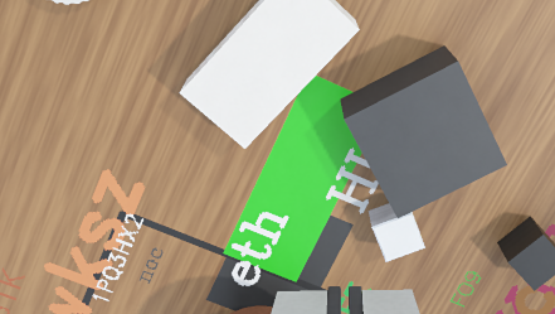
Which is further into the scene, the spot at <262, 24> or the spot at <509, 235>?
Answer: spot at <509, 235>
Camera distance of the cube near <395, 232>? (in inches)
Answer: 14.2
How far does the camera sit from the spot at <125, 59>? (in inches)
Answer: 14.0
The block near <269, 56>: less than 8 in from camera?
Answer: Nope.
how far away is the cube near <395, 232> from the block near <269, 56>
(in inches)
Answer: 4.1
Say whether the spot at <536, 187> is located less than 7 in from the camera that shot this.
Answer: Nope.
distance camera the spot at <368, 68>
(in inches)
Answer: 13.9
